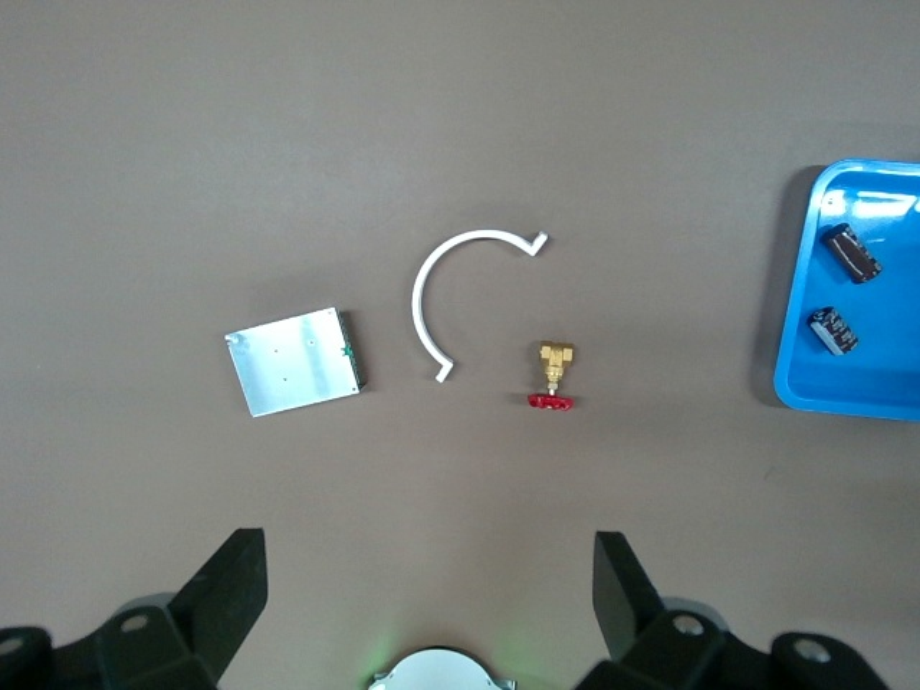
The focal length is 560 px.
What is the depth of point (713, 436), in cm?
64.8
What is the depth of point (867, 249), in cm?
59.9
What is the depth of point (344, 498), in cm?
68.6
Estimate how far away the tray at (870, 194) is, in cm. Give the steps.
Actual span ≈ 26.7 cm
Edge pixels: (847, 160), (847, 413)
Apparent span = 413 − 160 = 253 px
Depth = focal length × actual span / apparent span = 560 × 26.7 / 253 = 59.1 cm
